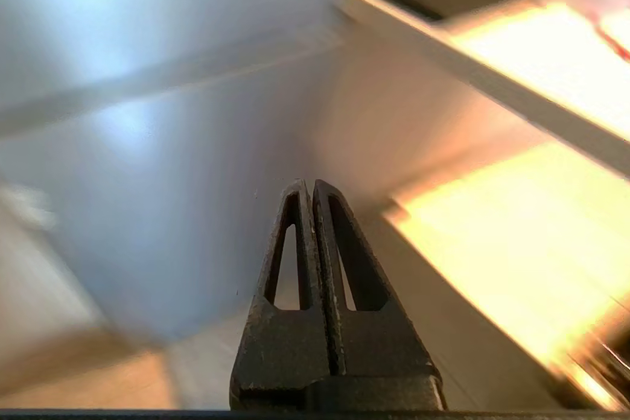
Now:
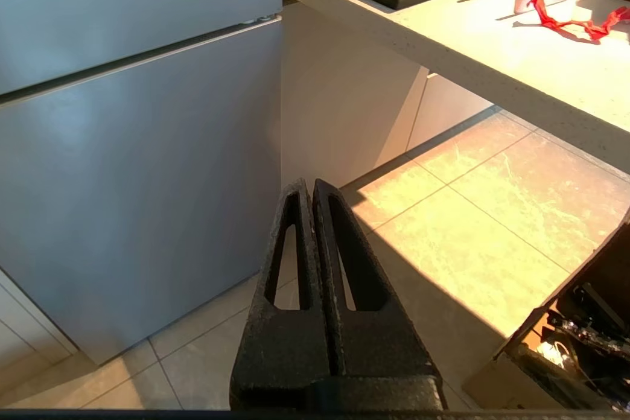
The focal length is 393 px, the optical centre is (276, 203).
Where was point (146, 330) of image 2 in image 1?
[184, 325]
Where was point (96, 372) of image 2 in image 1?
[135, 361]
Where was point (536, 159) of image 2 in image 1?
[585, 174]
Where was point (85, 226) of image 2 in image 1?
[135, 225]
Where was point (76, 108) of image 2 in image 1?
[135, 118]
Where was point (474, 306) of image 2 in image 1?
[510, 323]
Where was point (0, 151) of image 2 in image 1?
[67, 155]
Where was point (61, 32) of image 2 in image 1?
[126, 48]
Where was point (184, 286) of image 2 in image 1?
[221, 285]
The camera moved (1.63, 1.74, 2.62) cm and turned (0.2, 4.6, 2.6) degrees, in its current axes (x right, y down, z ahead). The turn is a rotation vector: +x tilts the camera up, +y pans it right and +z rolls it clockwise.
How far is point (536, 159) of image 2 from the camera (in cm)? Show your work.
In image 1: (585, 174)
Lens distortion: small
Corrected for the turn = (585, 174) rotated by (-0.2, -4.6, -2.6) degrees = (535, 164)
Disparity in y = 164 - 159 = 5 px, too small to triangulate
Depth by eye ≈ 156.1 cm
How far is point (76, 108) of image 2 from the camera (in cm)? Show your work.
In image 1: (135, 118)
Lens distortion: small
Corrected for the turn = (135, 118) rotated by (-0.2, -4.6, -2.6) degrees = (95, 124)
Disparity in x = 95 - 76 = 19 px
Pixels from centre = 95 - 276 = -181 px
Depth = (focal length × move right - pixels from centre × move ahead) / disparity = (393 × 1.63 - (-181) × 2.62) / 19 = (640.59 - (-474.22)) / 19 = 1114.81 / 19 = 58.7 cm
